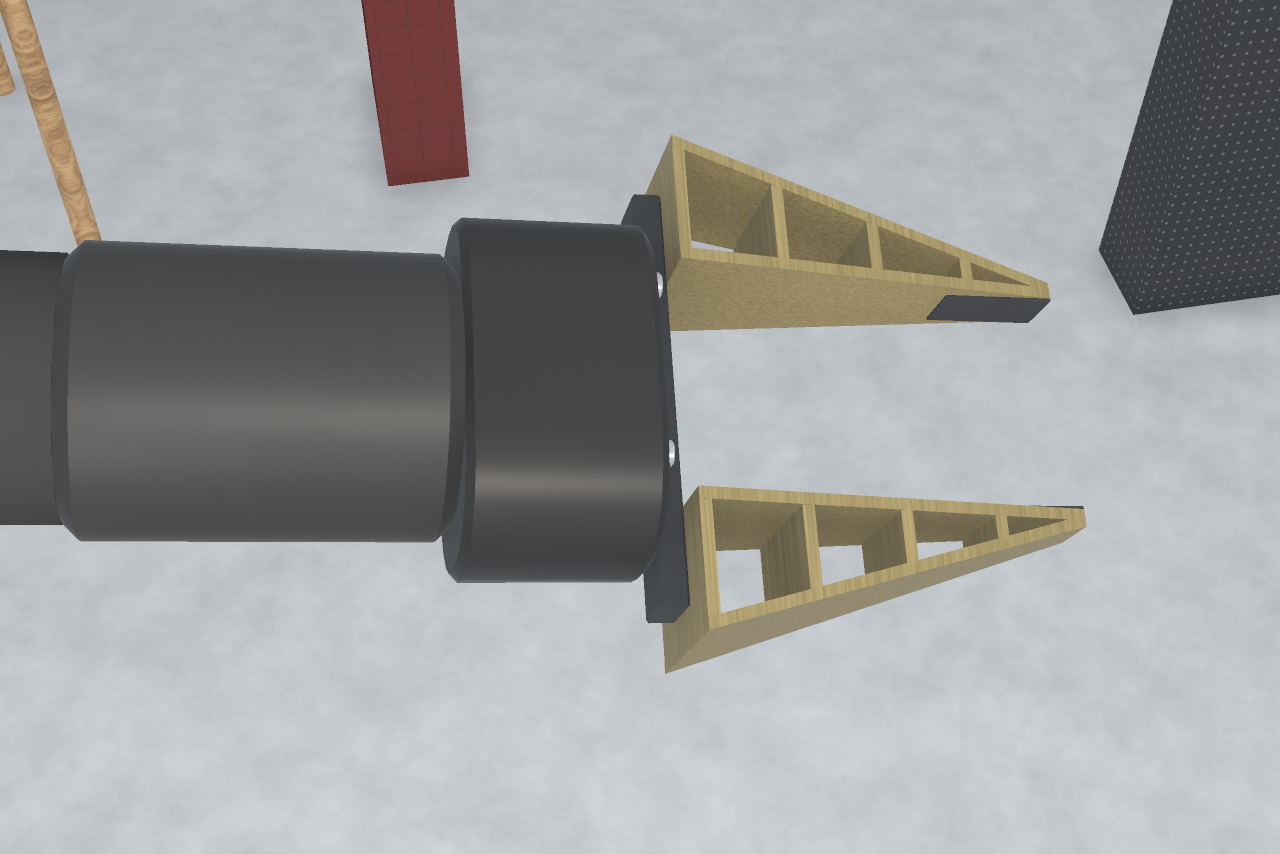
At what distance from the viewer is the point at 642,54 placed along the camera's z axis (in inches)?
88.63

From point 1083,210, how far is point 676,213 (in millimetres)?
1823

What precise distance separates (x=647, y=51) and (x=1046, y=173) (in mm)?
549

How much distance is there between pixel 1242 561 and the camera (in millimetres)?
1720

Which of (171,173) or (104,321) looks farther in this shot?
(171,173)

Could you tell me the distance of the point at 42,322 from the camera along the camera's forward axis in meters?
0.288

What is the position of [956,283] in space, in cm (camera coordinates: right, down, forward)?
(6.5, -2.9, 34.8)

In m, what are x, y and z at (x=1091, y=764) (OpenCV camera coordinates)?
(0.417, 0.312, 1.567)

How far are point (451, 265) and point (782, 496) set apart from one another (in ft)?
0.256

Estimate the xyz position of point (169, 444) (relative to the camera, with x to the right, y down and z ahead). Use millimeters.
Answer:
(-80, 3, 289)

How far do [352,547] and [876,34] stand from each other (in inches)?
41.59

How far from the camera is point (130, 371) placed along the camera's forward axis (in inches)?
11.28

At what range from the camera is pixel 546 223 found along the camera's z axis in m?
0.325

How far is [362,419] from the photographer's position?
295 mm

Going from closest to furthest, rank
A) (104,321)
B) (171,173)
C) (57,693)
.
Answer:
(104,321), (57,693), (171,173)

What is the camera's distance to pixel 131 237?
2.012 meters

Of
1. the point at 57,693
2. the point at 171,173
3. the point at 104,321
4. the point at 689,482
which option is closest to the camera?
the point at 104,321

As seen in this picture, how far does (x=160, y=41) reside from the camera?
225.8 centimetres

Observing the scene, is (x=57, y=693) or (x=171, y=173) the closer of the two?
(x=57, y=693)

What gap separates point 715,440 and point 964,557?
1.492 m

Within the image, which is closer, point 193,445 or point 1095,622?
point 193,445

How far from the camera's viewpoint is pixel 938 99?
2.197 m

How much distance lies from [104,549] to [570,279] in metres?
1.505
